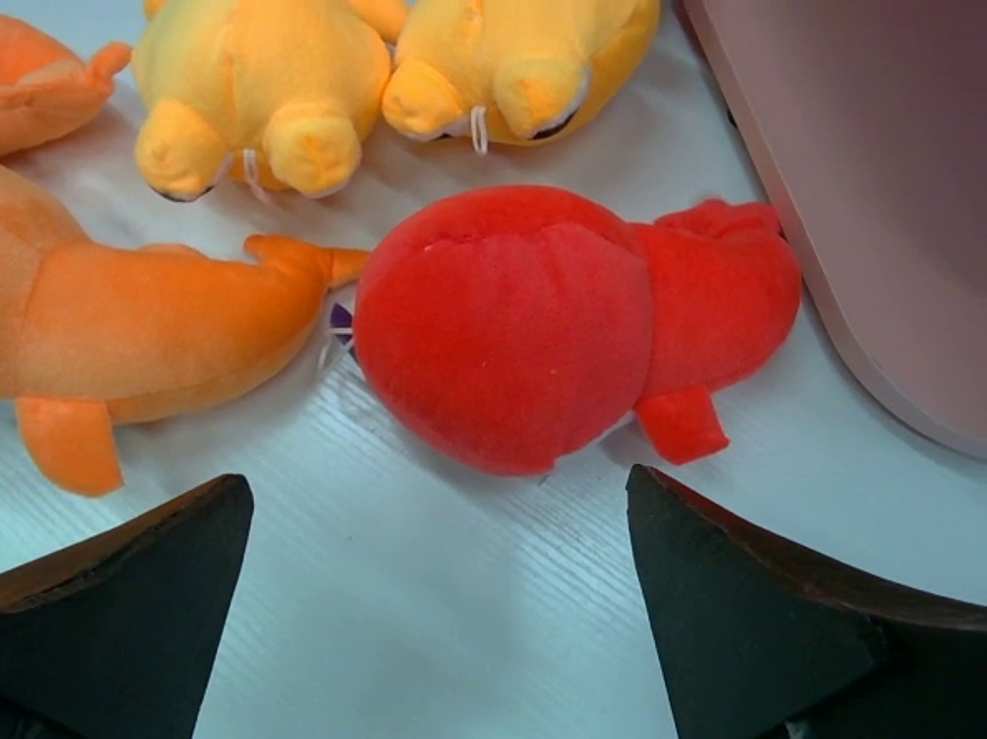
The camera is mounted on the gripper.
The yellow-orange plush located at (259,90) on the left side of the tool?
yes

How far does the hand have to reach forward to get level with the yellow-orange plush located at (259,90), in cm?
17 centimetres

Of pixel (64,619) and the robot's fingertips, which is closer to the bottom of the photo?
pixel (64,619)

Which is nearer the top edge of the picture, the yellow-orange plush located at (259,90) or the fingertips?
the yellow-orange plush located at (259,90)

